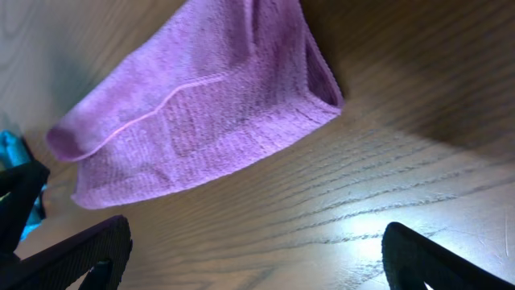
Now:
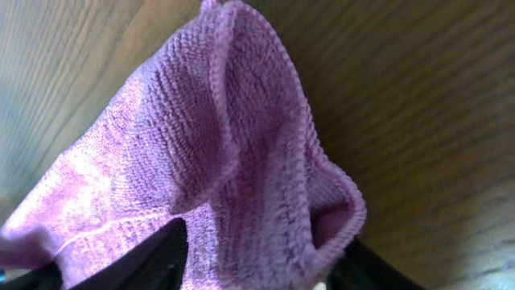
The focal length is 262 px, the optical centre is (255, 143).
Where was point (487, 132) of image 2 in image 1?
[387, 26]
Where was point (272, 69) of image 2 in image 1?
out of view
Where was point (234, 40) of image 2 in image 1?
out of view
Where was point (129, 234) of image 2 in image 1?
[170, 117]
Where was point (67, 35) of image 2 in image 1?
out of view
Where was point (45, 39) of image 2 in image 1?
out of view
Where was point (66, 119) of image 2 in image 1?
[119, 41]
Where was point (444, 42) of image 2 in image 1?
out of view
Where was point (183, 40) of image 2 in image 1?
out of view
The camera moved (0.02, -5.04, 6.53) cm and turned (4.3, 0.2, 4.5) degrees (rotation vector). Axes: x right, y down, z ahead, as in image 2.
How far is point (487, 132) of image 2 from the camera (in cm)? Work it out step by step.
In image 1: (387, 26)
Lens distortion: small
Corrected for the turn = (387, 26) rotated by (-4.3, -0.2, -4.5) degrees = (373, 40)
Disparity in x = 373 − 487 = -114 px
Pixels from centre = 373 − 255 = 118 px
Depth = (focal length × move right − pixels from centre × move ahead) / disparity = (262 × 0.02 − 118 × 6.53) / (-114) = (5.24 − 770.54) / (-114) = -765.3 / (-114) = 6.7 cm
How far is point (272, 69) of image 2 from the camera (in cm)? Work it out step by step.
In image 1: out of view, so can't triangulate
Estimated depth ≈ 8.8 cm
